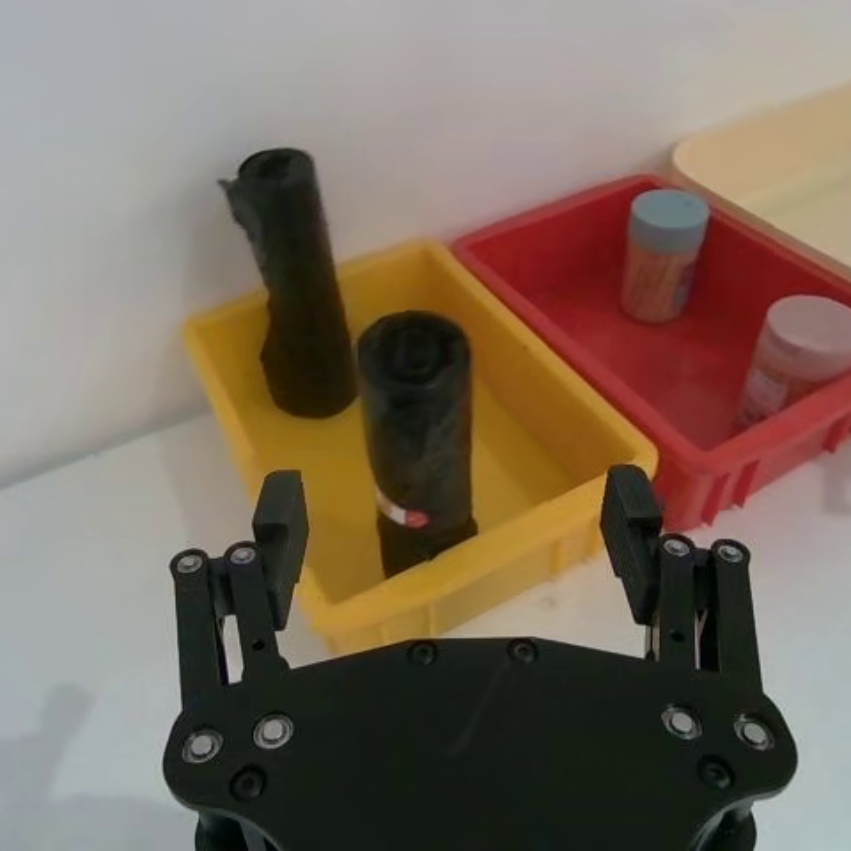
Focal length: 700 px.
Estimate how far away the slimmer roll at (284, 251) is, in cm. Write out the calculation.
Real size: about 17.0 cm
Opposite edges: (261, 151), (323, 417)
Apparent size = sqrt((323 - 261)^2 + (417 - 151)^2) = 273 px
Distance from the camera = focal length * real size / apparent size = 700 * 17.0 / 273 = 43.6 cm
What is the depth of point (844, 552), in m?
0.383
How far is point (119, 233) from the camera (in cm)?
36.7
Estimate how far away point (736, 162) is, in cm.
60.2
